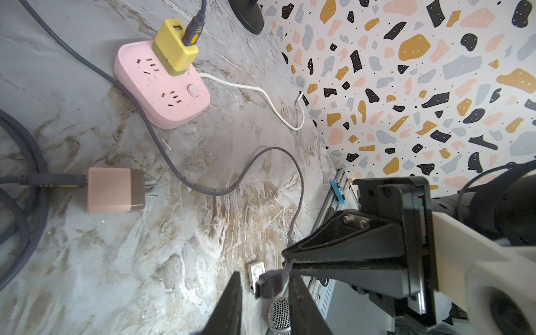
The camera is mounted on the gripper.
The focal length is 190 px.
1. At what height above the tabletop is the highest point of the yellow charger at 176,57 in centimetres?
7.6 cm
